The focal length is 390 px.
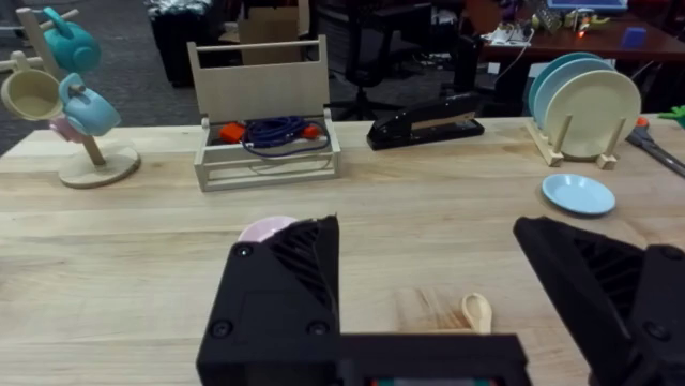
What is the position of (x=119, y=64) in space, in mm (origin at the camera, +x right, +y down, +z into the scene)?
(-1826, -1094, 3233)

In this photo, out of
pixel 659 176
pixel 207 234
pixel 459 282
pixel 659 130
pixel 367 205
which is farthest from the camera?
pixel 659 130

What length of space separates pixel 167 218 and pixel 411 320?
0.303m

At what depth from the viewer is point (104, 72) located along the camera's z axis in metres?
3.090

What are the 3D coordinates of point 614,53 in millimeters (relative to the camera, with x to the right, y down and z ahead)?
(889, -463, 1256)

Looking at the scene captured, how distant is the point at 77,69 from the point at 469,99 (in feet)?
1.696

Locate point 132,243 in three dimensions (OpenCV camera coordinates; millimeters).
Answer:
(-226, 51, 426)

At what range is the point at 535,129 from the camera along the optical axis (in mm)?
604

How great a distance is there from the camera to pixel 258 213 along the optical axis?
465 millimetres

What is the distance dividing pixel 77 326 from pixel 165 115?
2353 millimetres

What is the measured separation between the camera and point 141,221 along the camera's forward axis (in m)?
0.457

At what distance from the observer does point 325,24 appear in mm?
1999

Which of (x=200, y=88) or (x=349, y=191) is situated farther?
(x=200, y=88)

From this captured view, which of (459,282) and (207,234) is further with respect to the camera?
(207,234)

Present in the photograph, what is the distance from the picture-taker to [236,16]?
129.32 inches

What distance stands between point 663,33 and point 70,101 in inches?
70.95

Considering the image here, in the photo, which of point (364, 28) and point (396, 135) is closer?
point (396, 135)

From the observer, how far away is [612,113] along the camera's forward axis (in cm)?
50.6

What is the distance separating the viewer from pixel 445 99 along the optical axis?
0.571 meters

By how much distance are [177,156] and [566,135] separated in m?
0.551

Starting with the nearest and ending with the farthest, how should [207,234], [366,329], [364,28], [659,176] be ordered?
[366,329]
[207,234]
[659,176]
[364,28]

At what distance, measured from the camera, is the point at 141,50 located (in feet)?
11.693

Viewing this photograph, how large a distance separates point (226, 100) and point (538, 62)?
1.231 meters
